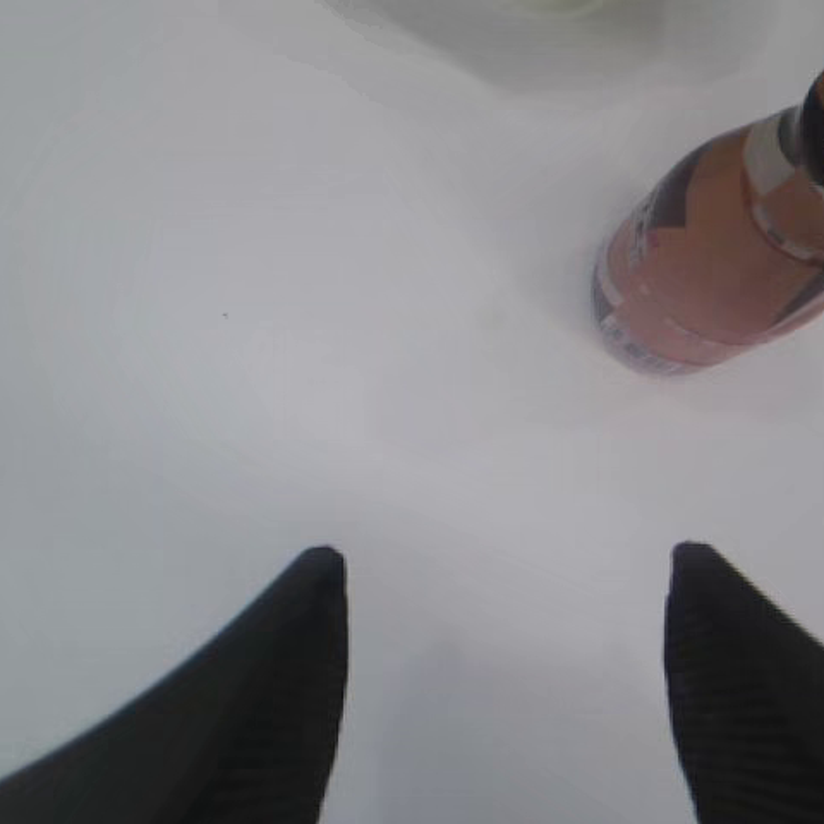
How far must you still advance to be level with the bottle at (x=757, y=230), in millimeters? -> 91 mm
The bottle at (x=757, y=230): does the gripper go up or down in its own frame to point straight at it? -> up
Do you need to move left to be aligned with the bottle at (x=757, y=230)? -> no
